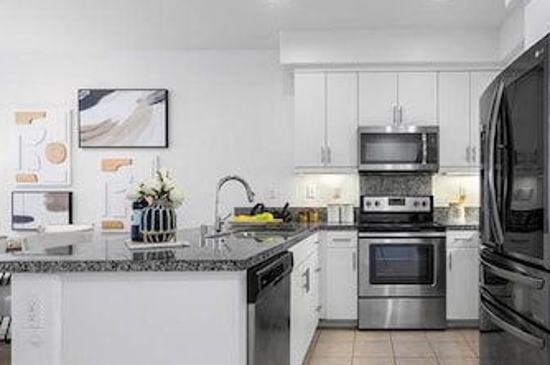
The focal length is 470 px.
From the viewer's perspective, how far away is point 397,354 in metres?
3.35

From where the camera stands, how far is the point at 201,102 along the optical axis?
16.9 feet

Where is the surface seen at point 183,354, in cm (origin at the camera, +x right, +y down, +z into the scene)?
(-29, 57, 163)

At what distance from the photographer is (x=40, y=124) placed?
17.8 feet

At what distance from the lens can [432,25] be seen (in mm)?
4081

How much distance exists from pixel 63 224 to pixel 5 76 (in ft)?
5.44

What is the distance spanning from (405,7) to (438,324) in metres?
2.69

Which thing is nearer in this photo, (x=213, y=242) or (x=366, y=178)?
(x=213, y=242)

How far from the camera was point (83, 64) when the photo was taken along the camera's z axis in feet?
17.7

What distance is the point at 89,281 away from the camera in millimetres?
1699

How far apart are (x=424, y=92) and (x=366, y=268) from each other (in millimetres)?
1731

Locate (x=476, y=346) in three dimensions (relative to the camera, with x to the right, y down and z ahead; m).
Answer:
(1.57, 1.28, 3.41)

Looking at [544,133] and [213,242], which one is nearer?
[544,133]

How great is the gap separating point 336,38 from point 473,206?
208 centimetres

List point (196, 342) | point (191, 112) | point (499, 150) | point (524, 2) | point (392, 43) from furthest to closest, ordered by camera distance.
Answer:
point (191, 112) > point (392, 43) > point (524, 2) > point (499, 150) > point (196, 342)

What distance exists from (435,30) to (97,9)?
2.85m

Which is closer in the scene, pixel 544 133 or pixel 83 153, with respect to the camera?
pixel 544 133

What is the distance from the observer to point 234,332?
63.4 inches

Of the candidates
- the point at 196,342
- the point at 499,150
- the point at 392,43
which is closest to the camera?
the point at 196,342

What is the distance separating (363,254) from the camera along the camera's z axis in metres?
4.10

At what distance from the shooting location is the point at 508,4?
2810 mm

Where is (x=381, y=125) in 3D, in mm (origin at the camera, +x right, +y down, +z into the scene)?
(1011, -530, 4333)

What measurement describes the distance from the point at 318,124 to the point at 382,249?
1.33m
